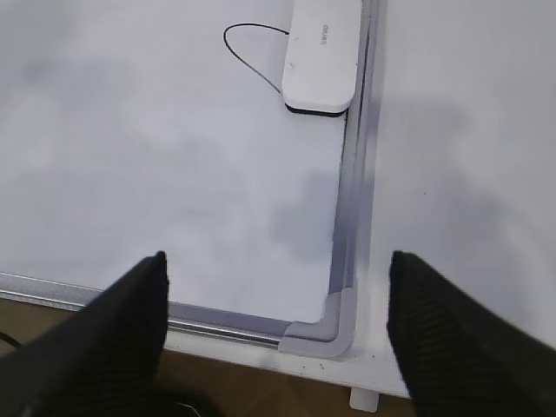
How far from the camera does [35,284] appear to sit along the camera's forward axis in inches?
11.96

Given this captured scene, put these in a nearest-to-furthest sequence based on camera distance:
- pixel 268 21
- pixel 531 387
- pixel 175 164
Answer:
pixel 531 387 → pixel 175 164 → pixel 268 21

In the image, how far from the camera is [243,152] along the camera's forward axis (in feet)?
1.163

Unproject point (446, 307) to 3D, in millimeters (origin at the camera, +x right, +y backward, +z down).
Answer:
(33, -86, 23)

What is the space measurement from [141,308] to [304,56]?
304mm

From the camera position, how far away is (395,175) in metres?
0.351

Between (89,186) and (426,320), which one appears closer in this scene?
(426,320)

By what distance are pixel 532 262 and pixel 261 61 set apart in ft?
0.922

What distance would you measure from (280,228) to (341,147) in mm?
89

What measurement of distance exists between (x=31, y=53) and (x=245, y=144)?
22.5 centimetres

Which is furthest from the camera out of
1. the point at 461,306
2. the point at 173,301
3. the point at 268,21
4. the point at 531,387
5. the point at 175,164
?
the point at 268,21

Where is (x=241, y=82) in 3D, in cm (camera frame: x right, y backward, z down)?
(-3.5, -38.6, -9.9)

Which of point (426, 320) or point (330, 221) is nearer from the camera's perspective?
point (426, 320)

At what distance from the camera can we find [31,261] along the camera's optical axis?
1.033 ft

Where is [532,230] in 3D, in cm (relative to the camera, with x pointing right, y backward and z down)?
(19.5, -33.1, 2.9)

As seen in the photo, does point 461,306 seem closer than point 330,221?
Yes

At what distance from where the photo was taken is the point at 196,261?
31.5 cm

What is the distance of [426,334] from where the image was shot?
93 millimetres

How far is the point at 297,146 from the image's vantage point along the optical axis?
0.357m

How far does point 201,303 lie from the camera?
0.302 metres

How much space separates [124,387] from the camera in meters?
0.086

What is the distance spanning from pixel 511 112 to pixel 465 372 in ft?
1.181

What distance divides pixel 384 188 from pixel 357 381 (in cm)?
14.6
